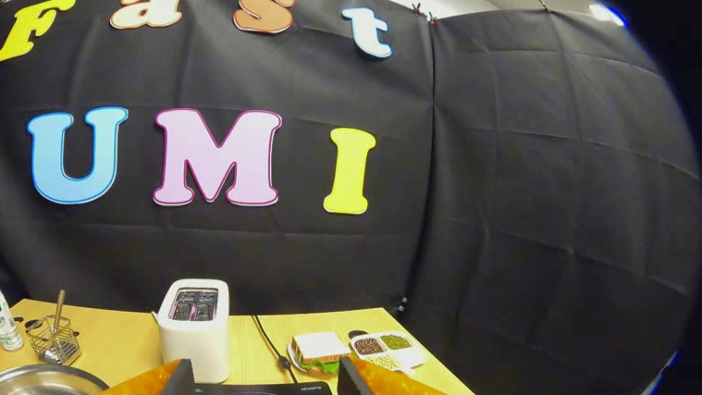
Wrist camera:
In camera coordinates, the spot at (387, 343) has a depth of six hundred forty-seven millimetres.
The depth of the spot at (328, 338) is six hundred four millimetres.
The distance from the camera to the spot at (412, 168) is one thousand one hundred forty-six millimetres.
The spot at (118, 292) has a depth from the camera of six hundred sixty-nine millimetres.
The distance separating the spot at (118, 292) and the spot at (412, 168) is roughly one thousand one hundred forty-six millimetres.
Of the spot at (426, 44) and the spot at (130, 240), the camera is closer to the spot at (130, 240).
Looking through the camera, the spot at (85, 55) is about five hundred fifty millimetres away.
